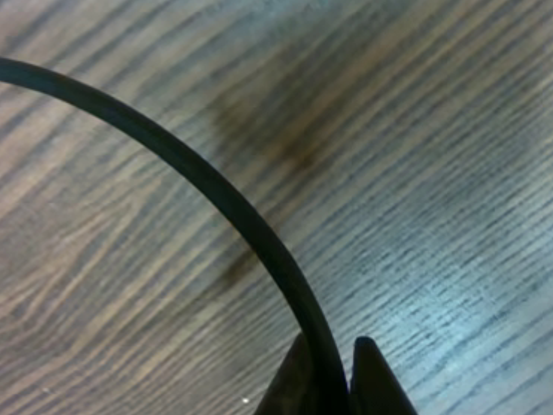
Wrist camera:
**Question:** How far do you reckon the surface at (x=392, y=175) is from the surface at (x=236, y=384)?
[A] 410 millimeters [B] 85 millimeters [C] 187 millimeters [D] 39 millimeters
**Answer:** [B]

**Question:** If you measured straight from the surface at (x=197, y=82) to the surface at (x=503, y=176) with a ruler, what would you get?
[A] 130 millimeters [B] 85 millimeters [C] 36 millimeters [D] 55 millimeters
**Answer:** [B]

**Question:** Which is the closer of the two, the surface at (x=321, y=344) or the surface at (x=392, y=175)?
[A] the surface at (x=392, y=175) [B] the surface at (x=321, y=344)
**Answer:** [B]

